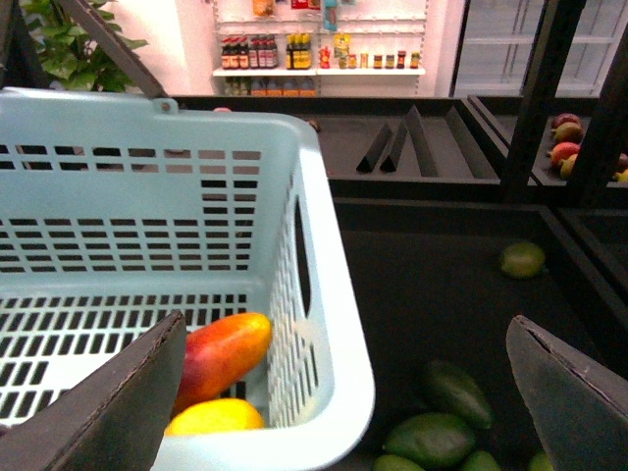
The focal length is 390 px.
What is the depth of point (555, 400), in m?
0.082
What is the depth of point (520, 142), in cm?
79.8
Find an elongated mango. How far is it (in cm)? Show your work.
Pixel: (226, 348)
Endpoints: (203, 328), (229, 386)
Span in pixels = √((229 - 203)² + (386 - 328)²) = 64 px
Physical span ≈ 5.2 cm
Distance from the camera = focal length × physical span / span in pixels = 390 × 5.2 / 64 = 31.7 cm
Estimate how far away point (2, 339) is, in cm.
36.6
